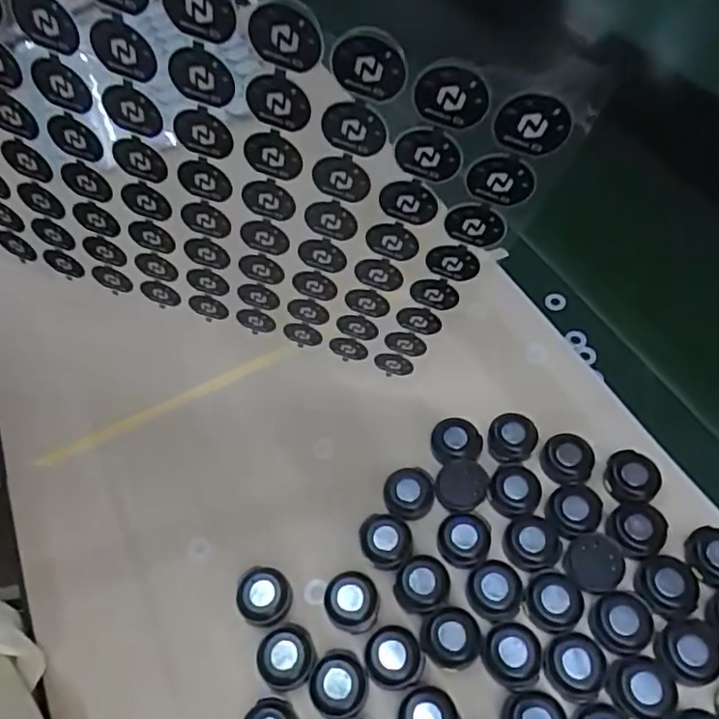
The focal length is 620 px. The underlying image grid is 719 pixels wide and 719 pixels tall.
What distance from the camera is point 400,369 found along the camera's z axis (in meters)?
0.381

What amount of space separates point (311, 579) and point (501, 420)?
146 millimetres

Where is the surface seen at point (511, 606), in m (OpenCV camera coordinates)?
(0.079, 0.128, 0.323)

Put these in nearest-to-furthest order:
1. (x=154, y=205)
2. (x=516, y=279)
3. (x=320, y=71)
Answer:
(x=320, y=71)
(x=154, y=205)
(x=516, y=279)

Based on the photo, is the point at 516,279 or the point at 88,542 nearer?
the point at 88,542

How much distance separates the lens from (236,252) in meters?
0.314

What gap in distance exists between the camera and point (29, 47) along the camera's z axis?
234 millimetres

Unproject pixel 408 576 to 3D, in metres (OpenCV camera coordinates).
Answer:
(0.026, 0.118, 0.337)

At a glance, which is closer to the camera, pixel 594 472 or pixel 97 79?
pixel 97 79

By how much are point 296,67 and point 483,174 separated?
7.7cm

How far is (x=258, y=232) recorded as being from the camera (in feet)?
0.973

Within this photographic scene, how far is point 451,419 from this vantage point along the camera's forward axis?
1.262 ft

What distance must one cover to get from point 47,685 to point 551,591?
0.268 metres

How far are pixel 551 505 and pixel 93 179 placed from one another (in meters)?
0.292

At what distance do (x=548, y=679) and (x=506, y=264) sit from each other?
0.927 ft

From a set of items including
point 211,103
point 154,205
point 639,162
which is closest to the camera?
point 211,103

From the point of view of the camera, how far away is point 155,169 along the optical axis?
0.896 ft

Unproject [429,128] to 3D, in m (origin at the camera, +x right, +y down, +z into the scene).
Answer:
(0.025, -0.082, 0.219)

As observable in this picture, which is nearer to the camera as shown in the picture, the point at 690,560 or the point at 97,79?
the point at 97,79

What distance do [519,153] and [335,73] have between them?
70mm

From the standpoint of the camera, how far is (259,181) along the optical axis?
266mm

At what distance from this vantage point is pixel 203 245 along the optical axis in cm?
31.6

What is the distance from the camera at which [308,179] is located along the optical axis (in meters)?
0.257
